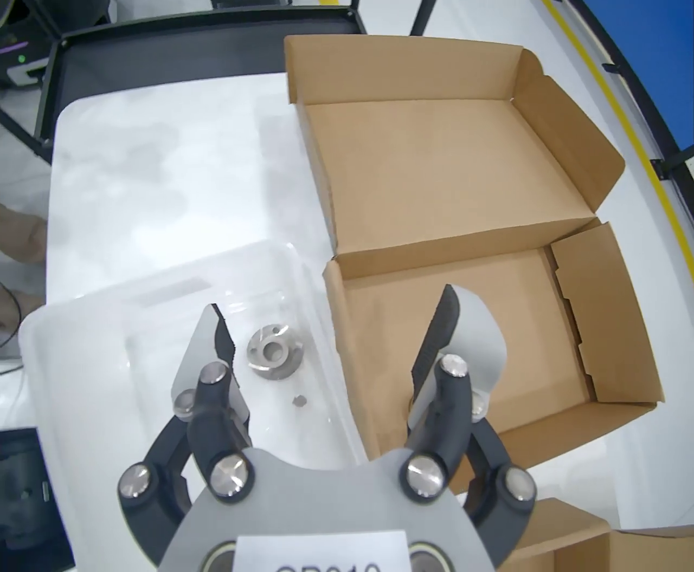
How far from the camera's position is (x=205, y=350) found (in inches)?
3.77

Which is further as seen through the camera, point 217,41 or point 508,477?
point 217,41

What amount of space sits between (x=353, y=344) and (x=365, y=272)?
0.095m

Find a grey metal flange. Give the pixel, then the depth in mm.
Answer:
(273, 352), 266 mm

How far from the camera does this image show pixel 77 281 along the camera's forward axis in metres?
0.262

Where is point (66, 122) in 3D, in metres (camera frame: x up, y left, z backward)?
(0.211, 0.356, -0.302)

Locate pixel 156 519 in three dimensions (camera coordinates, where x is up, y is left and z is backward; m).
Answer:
(-0.059, 0.046, -0.061)

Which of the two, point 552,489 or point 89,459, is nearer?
point 89,459

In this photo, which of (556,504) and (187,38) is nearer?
(556,504)

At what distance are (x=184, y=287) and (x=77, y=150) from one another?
23.4 cm

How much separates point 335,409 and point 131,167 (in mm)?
363

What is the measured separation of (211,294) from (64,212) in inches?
8.00

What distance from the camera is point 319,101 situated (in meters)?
0.310

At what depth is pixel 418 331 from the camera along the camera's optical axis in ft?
0.944

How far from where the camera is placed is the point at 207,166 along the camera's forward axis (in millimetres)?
306

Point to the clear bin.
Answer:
[135,288]

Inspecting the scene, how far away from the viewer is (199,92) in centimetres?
33.4

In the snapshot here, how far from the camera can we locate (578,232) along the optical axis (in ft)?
0.995

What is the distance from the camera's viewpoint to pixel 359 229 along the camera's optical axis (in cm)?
23.8
